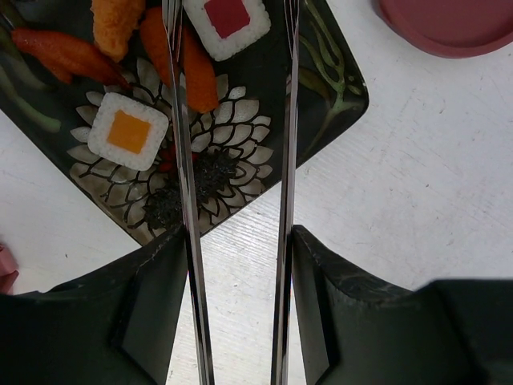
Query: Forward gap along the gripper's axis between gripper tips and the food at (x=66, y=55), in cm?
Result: About 9.1 cm.
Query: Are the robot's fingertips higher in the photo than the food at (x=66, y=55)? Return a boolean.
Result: False.
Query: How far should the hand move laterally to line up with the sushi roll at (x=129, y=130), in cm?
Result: 6.9 cm left.
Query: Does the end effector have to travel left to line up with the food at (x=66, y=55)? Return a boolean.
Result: True
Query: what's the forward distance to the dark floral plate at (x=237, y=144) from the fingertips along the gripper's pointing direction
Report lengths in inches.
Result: About 3.5 in.
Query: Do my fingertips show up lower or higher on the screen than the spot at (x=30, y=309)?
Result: Higher.
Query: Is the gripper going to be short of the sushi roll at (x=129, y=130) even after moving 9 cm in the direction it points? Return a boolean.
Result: False
